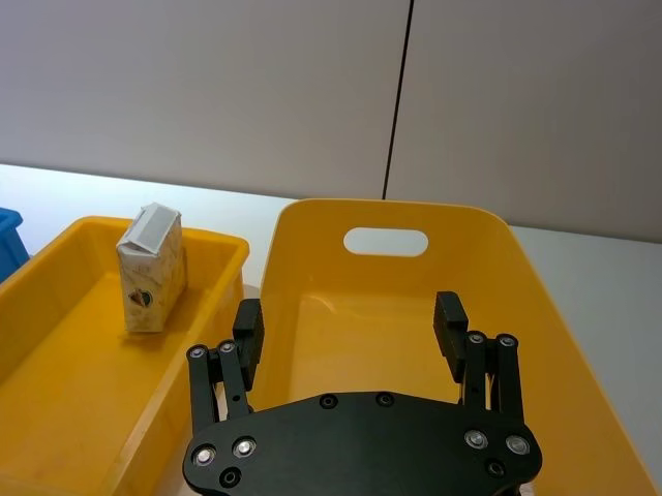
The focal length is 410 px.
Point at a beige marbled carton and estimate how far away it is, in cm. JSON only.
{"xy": [153, 268], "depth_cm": 31.3}
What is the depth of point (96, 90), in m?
0.485
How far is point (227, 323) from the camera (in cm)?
34.8
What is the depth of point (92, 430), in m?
0.291
